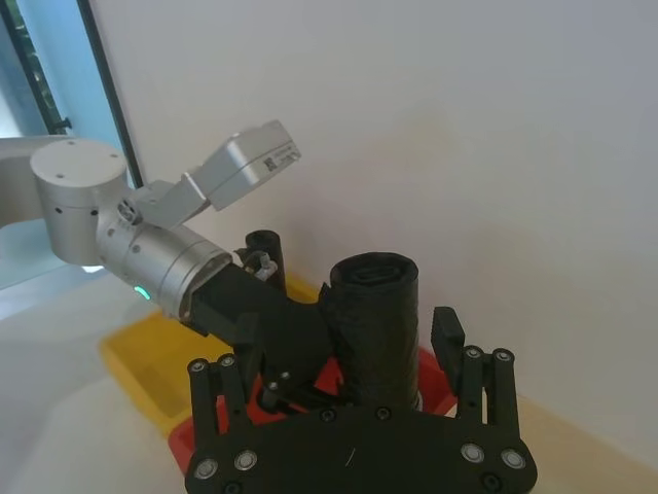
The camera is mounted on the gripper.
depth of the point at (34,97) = 56 inches
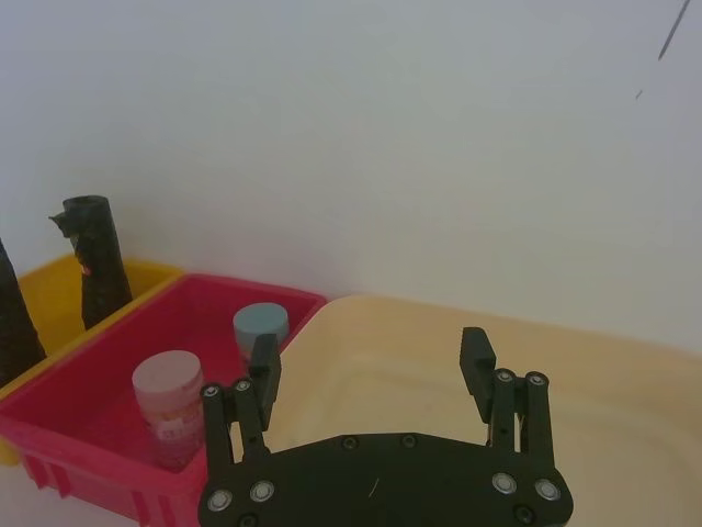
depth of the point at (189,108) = 17 inches
